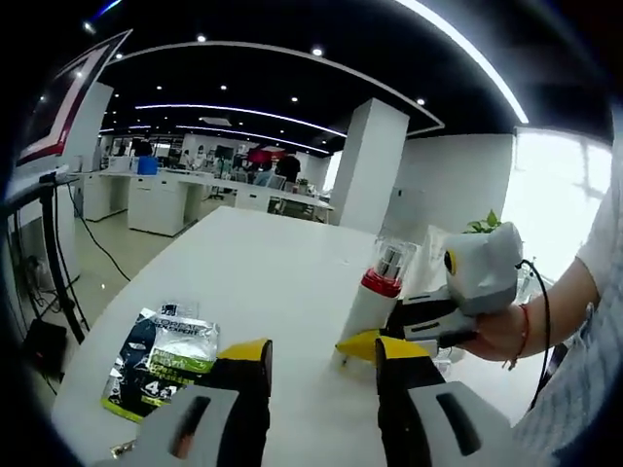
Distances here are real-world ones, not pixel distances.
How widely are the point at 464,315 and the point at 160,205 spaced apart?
8.900ft

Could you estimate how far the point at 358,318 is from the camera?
7.37 inches

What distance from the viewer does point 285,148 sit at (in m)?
4.757

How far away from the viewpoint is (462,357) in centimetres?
25.9

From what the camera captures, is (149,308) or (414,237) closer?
(149,308)

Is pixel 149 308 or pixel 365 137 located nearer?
pixel 149 308

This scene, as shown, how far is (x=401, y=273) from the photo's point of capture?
0.592 ft

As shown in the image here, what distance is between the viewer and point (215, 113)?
3.948 metres

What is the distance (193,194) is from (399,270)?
3.055 metres

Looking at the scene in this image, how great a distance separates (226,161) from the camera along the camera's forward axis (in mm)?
4274

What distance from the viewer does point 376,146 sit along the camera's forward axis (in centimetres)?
248.2

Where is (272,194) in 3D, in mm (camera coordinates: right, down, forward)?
(-557, -592, 2265)

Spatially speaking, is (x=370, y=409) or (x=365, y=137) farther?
(x=365, y=137)

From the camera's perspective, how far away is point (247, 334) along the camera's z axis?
0.238m

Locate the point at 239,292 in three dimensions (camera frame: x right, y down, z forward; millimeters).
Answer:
(-137, 79, 324)

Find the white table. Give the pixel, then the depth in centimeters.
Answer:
(263, 282), 37.9 centimeters

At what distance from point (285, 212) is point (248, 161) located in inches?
78.29

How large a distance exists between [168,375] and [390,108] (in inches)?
127.10
